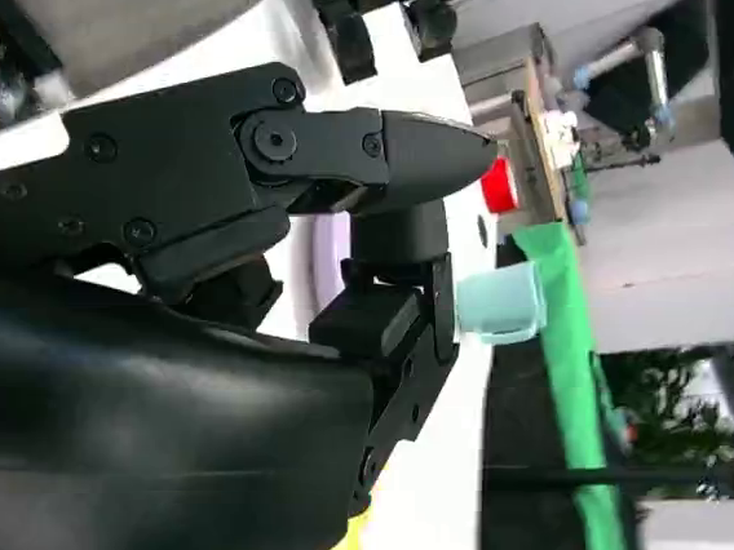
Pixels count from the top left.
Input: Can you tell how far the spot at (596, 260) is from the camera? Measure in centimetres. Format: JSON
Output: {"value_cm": 247.6}
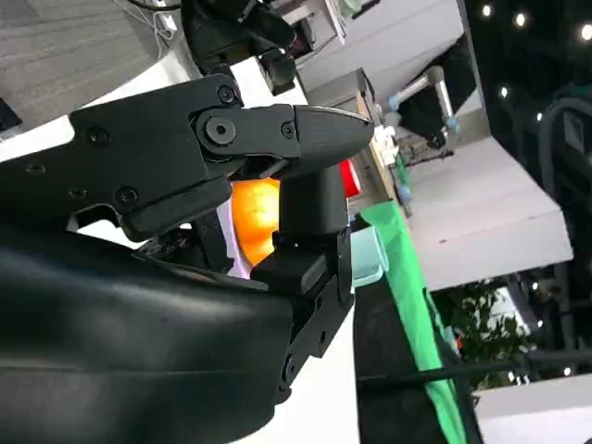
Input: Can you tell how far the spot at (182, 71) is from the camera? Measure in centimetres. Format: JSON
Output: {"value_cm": 36.1}
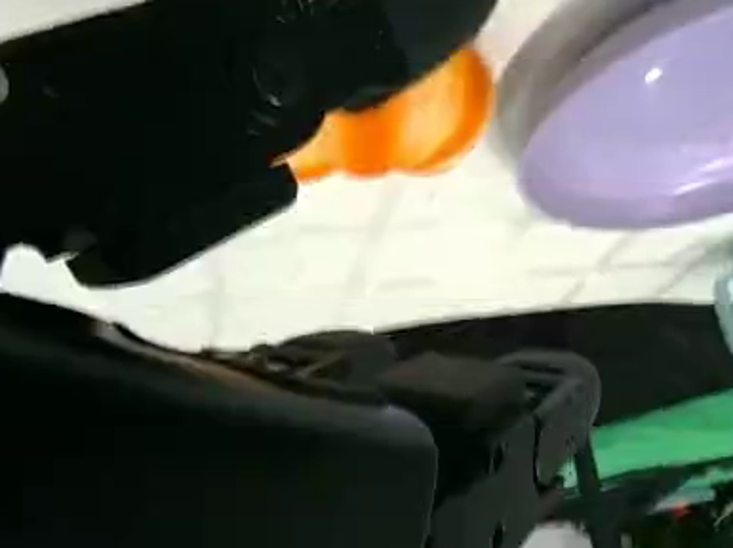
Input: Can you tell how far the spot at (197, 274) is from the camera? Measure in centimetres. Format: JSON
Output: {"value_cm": 44.6}
